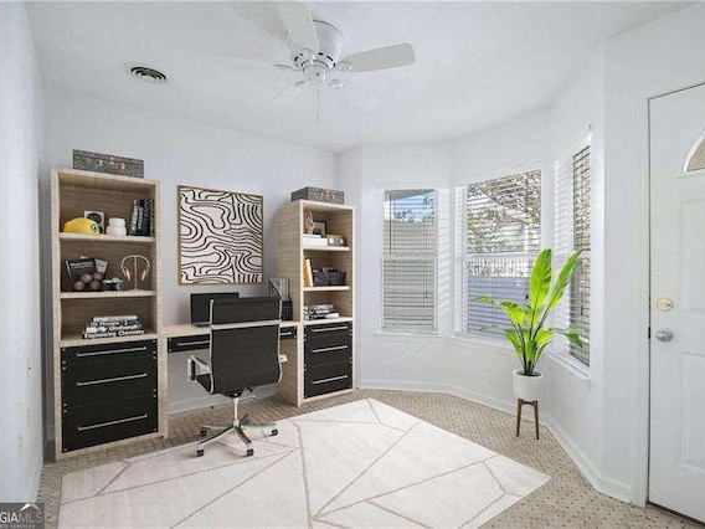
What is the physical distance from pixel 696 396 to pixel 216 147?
407 cm

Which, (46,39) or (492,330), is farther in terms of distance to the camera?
(492,330)

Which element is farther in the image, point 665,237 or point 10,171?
point 665,237

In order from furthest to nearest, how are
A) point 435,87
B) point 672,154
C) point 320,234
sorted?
point 320,234 → point 435,87 → point 672,154

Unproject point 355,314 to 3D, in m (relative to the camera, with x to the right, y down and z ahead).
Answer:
(0.04, 0.56, 4.36)

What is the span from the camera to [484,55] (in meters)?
2.50

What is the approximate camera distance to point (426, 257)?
168 inches

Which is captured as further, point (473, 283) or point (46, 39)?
point (473, 283)

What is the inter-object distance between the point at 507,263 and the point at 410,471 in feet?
6.96

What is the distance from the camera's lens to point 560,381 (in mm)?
3032

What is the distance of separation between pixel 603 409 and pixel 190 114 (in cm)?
393

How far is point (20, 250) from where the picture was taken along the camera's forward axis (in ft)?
6.54

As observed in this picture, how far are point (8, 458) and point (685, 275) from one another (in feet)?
10.7

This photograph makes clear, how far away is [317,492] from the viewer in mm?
2313

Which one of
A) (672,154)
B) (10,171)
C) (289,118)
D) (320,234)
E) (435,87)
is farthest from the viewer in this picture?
(320,234)

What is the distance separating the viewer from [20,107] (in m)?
1.97

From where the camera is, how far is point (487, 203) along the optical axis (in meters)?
3.92

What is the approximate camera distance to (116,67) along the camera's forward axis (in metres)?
2.76

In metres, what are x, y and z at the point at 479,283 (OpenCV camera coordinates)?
(1.30, 0.20, 3.97)

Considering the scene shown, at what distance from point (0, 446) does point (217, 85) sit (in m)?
2.53

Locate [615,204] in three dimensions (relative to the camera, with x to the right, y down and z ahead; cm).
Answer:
(156, -36, 228)

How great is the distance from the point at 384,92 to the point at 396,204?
151 cm

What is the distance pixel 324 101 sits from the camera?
3.22m
